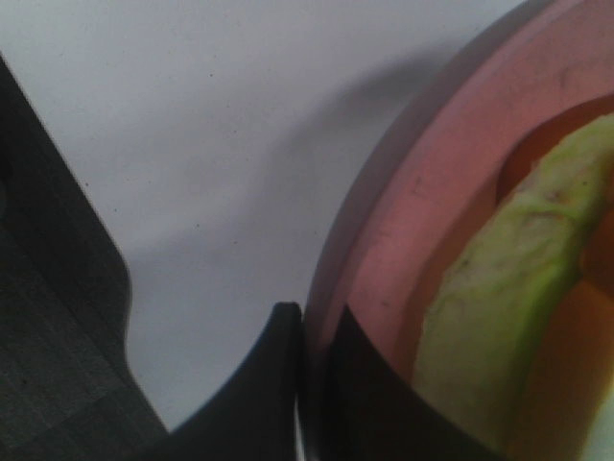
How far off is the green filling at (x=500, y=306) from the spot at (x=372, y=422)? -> 7.5 centimetres
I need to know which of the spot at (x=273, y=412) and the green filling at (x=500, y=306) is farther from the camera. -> the green filling at (x=500, y=306)
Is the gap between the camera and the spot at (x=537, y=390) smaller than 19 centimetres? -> yes
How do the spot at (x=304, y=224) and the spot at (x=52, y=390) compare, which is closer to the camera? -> the spot at (x=304, y=224)
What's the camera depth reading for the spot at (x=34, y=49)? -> 19.3 centimetres
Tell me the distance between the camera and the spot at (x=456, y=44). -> 26.2 centimetres
